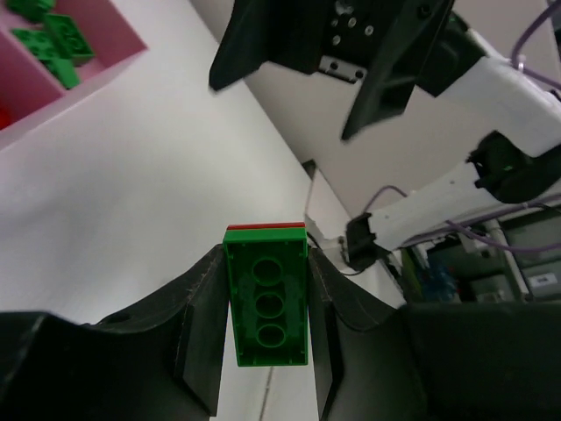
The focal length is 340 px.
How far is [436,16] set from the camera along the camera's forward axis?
203 millimetres

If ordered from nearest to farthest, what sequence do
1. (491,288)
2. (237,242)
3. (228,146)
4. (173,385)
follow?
(173,385), (237,242), (228,146), (491,288)

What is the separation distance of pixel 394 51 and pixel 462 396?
8.05 inches

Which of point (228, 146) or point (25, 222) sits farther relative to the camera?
point (228, 146)

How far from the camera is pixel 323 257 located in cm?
12.7

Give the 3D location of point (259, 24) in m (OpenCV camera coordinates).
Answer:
(-0.016, -0.128, 0.234)

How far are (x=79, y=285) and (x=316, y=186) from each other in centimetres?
62.6

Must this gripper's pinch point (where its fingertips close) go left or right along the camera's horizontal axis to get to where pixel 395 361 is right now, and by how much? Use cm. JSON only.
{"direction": "right", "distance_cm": 2.0}

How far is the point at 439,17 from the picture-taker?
205 millimetres

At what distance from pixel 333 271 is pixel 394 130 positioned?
0.78 metres

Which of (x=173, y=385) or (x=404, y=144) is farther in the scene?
(x=404, y=144)

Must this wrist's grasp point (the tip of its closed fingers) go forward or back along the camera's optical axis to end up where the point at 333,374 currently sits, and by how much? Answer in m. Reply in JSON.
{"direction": "back", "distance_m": 0.078}

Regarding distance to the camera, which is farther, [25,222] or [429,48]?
[25,222]

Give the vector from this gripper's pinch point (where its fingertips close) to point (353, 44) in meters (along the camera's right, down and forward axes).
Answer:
(0.057, -0.139, 0.098)

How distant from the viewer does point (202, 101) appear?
59.0 centimetres

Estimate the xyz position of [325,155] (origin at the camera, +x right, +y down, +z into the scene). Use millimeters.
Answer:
(108, -143, 889)

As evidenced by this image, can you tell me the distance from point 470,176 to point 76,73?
0.52 meters

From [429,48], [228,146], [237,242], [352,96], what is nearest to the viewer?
[237,242]

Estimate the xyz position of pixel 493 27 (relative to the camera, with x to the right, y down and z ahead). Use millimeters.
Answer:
(391, -341, 633)

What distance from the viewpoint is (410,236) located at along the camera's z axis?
0.58 metres

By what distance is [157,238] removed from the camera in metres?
0.41

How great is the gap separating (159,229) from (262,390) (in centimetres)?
26.0

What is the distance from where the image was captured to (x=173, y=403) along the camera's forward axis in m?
0.07

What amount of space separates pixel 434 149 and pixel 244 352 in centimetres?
80.3

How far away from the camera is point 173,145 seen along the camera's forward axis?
0.49m

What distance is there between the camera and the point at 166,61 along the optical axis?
54.5 centimetres

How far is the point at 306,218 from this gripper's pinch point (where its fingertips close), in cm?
61.5
